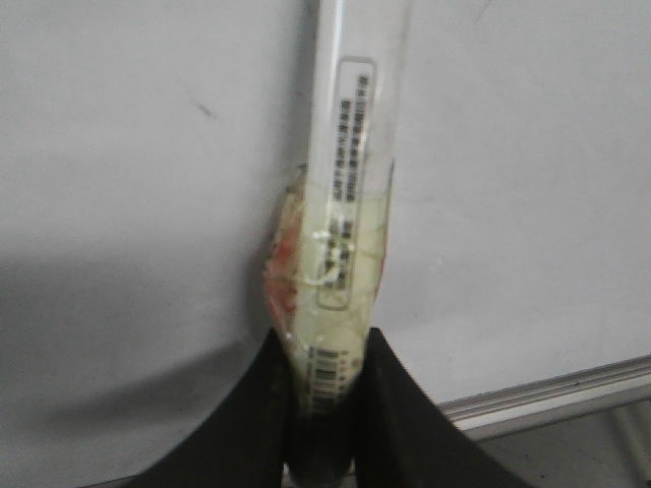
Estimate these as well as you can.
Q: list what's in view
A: white pen-like object with printing, dark gripper tips, pale grey surface with a metallic-looking edge
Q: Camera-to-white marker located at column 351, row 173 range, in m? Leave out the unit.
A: 0.081
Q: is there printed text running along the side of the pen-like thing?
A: yes, dark print
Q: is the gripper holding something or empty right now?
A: looks like it's holding something
